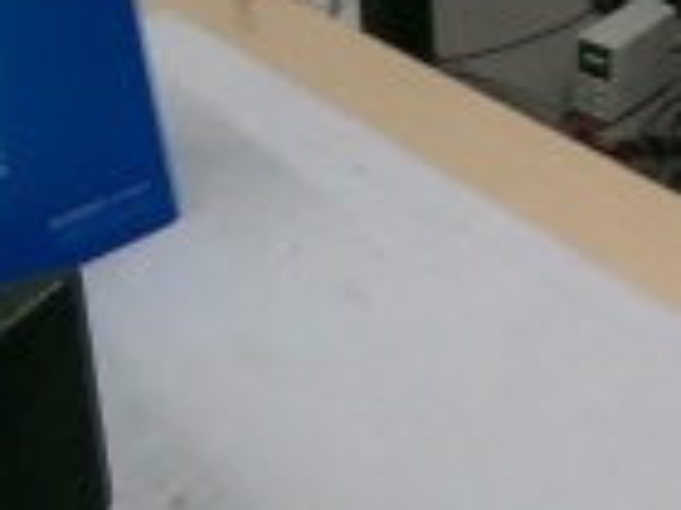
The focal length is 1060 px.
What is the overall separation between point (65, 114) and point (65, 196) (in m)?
0.040

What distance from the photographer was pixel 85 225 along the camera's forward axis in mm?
504

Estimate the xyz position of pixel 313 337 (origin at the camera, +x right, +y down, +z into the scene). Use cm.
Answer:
(-1.0, 3.5, 45.9)

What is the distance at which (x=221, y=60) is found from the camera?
2.190ft

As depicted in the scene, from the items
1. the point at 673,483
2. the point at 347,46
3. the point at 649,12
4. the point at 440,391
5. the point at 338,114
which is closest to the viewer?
the point at 673,483

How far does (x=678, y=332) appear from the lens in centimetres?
43.5

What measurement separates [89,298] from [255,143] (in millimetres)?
139

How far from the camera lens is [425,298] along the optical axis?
0.470 m

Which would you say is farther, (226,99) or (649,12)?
(649,12)

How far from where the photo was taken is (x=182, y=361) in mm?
455

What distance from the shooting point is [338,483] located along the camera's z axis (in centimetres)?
39.4

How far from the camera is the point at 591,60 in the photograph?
1.805 meters

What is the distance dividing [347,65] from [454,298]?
26.1 cm

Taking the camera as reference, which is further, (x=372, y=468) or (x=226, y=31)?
(x=226, y=31)

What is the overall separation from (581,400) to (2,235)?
25.6 cm

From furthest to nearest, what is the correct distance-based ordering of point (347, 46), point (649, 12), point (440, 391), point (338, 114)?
point (649, 12) → point (347, 46) → point (338, 114) → point (440, 391)

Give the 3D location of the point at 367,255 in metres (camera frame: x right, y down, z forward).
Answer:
(0.014, 0.000, 0.500)

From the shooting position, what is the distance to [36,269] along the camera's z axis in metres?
0.500

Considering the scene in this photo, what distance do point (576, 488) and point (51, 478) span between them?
315 millimetres

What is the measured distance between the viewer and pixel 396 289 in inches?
18.84

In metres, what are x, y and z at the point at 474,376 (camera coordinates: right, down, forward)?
(0.055, 0.049, 0.429)

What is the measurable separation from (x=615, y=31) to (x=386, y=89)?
50.17 inches
